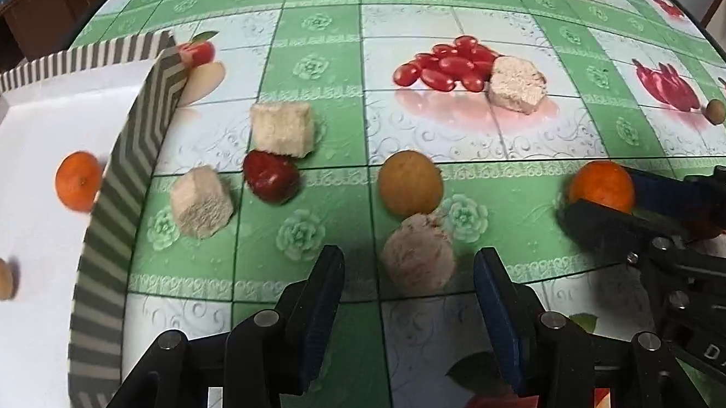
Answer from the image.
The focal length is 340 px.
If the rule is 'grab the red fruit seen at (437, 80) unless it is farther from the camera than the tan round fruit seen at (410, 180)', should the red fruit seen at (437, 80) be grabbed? No.
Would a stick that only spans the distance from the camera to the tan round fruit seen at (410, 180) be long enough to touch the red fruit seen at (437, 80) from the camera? No.
